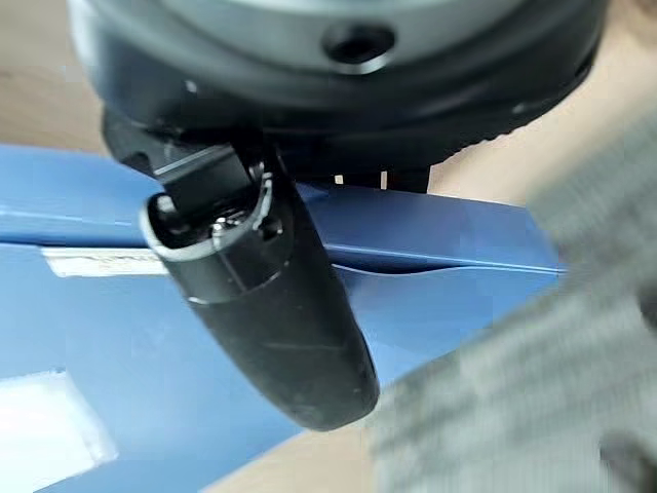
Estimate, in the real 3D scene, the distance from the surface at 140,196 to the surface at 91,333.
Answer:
It comes to 0.079 m.
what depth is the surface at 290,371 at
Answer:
Somewhere near 0.089 m.
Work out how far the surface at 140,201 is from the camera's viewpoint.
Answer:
Looks like 0.093 m.
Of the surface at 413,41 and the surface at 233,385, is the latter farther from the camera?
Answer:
Yes
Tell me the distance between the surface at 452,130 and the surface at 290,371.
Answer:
About 0.073 m.
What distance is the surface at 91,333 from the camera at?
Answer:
Depth: 0.133 m.
